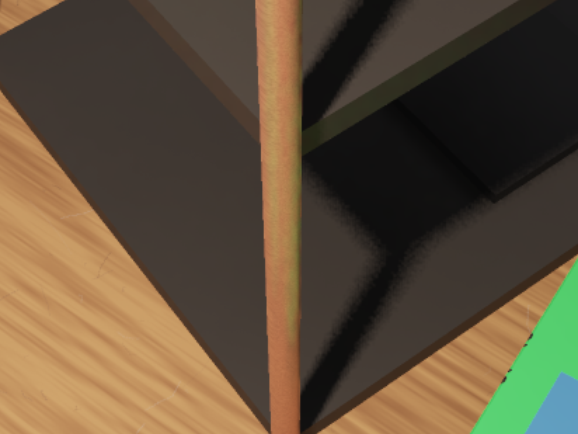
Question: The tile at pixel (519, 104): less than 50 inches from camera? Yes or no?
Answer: Yes

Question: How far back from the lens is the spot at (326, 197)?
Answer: 22.4 inches

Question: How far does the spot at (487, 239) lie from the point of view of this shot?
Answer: 22.0 inches

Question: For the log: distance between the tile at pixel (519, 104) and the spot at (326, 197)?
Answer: 3.8 inches

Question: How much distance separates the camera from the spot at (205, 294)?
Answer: 21.4 inches

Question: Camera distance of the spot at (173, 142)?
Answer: 23.0 inches

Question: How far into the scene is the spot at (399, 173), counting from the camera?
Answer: 22.7 inches

